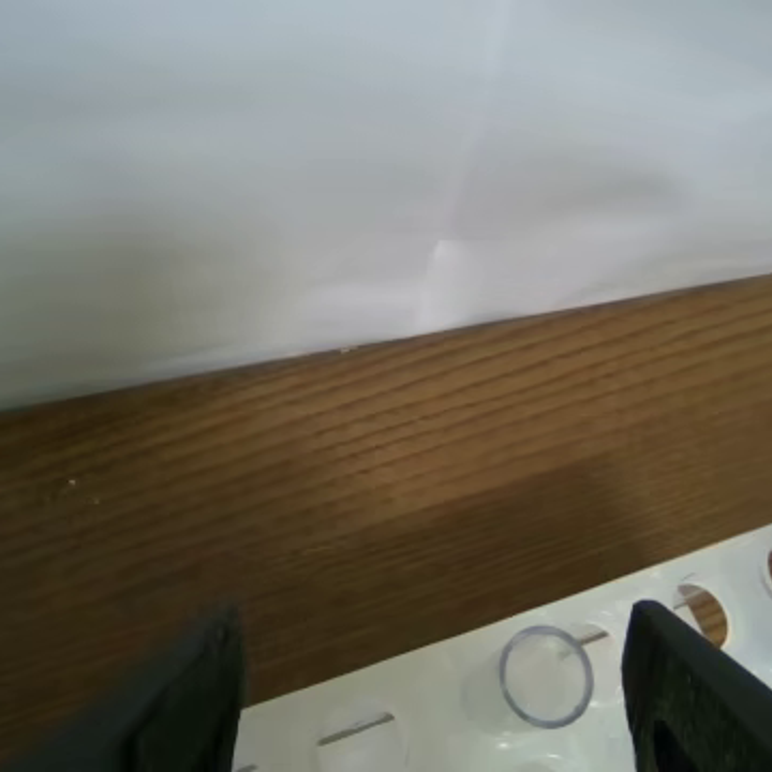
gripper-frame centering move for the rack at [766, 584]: Right by 8.4 centimetres and down by 5.2 centimetres
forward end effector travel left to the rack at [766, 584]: 7.4 centimetres
